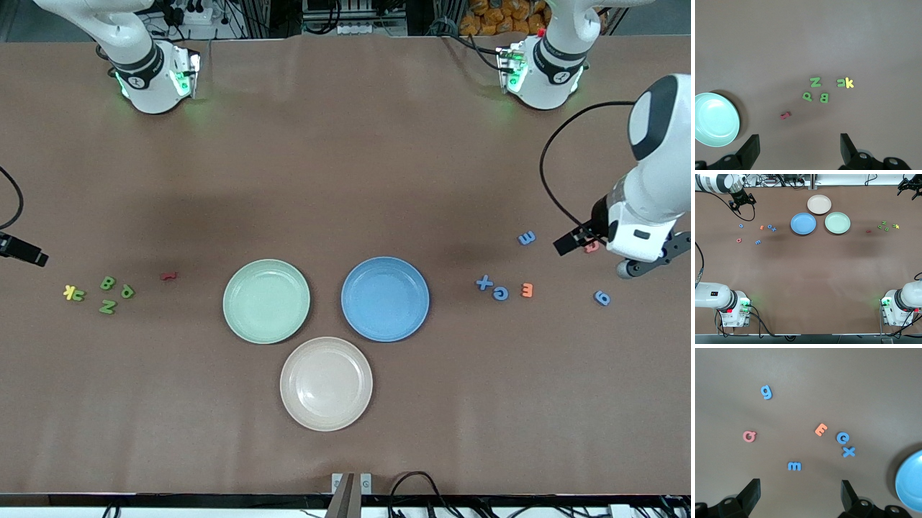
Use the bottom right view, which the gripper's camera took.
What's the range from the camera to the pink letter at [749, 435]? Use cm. It's 39.1 centimeters away.
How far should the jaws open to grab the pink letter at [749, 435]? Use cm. Looks like 3.5 centimeters.
